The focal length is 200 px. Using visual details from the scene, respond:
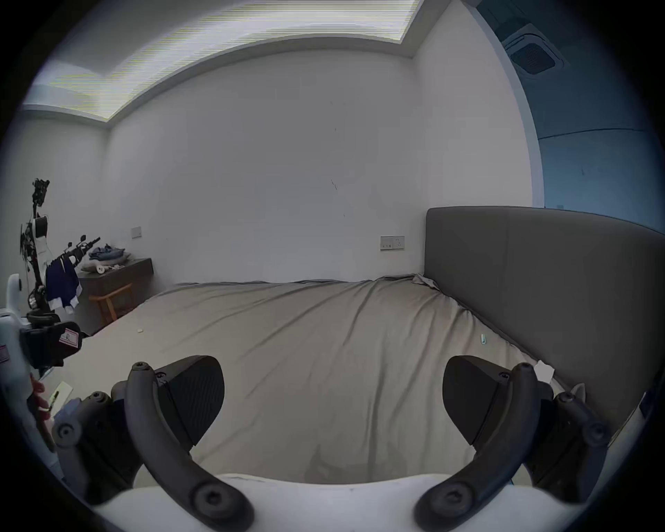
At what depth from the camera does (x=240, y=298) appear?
1053mm

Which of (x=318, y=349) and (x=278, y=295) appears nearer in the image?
(x=318, y=349)

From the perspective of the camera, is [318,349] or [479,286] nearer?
[318,349]

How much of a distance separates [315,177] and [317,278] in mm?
677

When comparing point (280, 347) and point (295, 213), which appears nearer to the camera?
point (280, 347)

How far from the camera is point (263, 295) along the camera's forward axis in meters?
1.101

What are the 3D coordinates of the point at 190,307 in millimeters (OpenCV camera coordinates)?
(-805, 230, 919)

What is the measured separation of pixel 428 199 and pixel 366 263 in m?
0.633

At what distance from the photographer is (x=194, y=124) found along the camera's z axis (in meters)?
1.006

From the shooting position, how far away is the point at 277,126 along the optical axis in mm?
1073

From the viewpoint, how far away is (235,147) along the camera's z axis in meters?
1.093

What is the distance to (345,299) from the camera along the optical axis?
1040mm

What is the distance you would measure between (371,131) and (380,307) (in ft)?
3.638

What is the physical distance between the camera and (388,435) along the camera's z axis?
1.007 feet

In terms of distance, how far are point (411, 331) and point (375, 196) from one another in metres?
0.879

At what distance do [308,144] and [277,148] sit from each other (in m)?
0.203

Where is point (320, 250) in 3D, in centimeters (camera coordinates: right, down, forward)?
(-8.1, -10.6, 130.4)

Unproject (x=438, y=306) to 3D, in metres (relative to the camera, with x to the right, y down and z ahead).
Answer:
(0.525, 0.199, 0.876)

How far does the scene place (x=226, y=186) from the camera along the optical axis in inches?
45.82

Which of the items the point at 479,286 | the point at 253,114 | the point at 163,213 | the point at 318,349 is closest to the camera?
the point at 318,349

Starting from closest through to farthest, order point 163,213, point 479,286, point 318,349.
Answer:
point 318,349 → point 479,286 → point 163,213

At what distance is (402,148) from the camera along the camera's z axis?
1130 millimetres

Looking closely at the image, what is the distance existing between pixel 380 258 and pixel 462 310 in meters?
0.665
